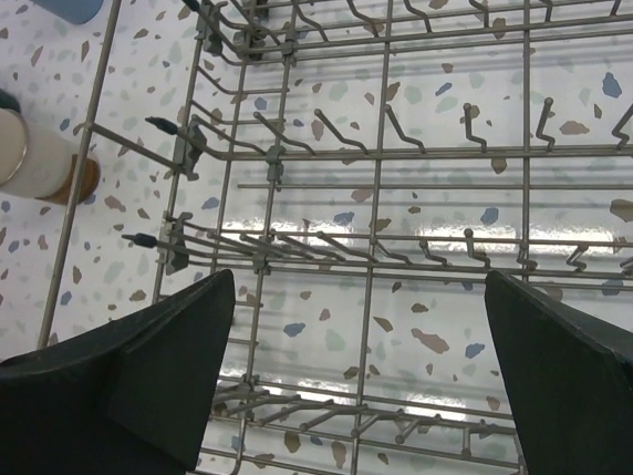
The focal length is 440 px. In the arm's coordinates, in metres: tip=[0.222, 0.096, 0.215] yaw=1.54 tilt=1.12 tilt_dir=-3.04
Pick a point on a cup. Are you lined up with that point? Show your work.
Cup: at (38, 161)
Spot straight below the gripper: (434, 309)
Offset right in the picture ~ -0.345 m
Offset up in the picture ~ 0.134 m
Picture right, in the arm's axes = (cos(yaw), sin(yaw)) = (cos(1.54), sin(1.54)) = (0.031, 1.000)
Picture up, in the arm's axes = (-sin(yaw), cos(yaw)) = (-1.000, 0.031)
Move = offset right * picture right + offset up * picture up = -0.345 * (0.031, 1.000) + 0.134 * (-1.000, 0.031) = (-0.145, -0.341) m
Target = tip + move = (0.222, 0.096) + (-0.145, -0.341) = (0.077, -0.245) m
Distance to move = sqrt((-0.145)**2 + (-0.341)**2) = 0.371 m
Lined up (within 0.02 m)? 0.371 >= 0.02, so no
